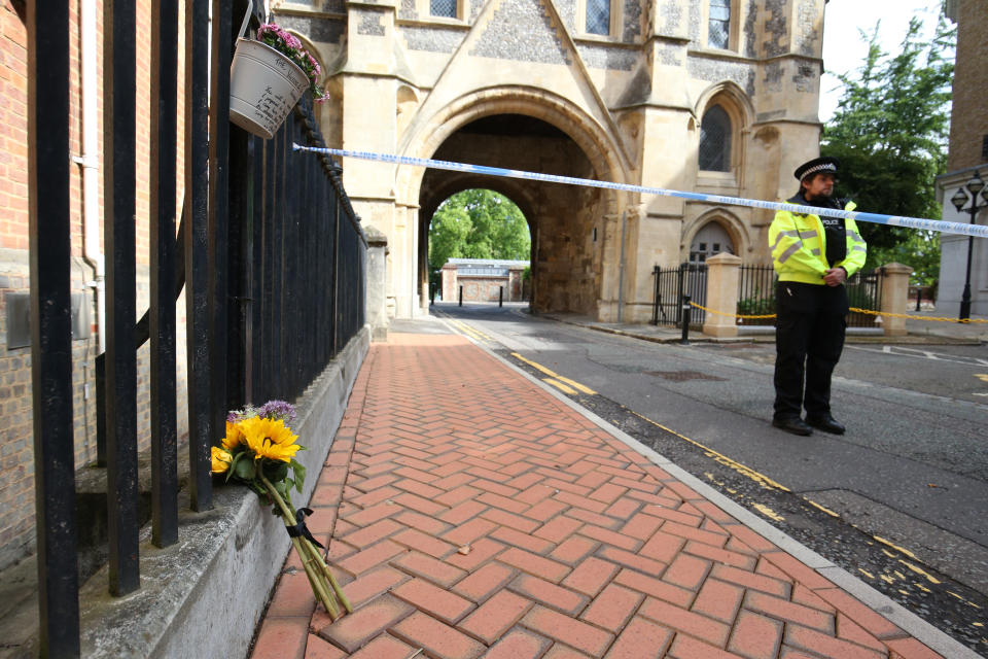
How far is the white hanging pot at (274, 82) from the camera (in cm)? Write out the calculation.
Edge pixels: (279, 51), (238, 126)
True span ≈ 25.7 cm
Span in pixels = sqrt((279 - 238)^2 + (126 - 51)^2) = 85 px
Focal length ≈ 550 px
Distance = focal length * true span / span in pixels = 550 * 25.7 / 85 = 166.3 cm
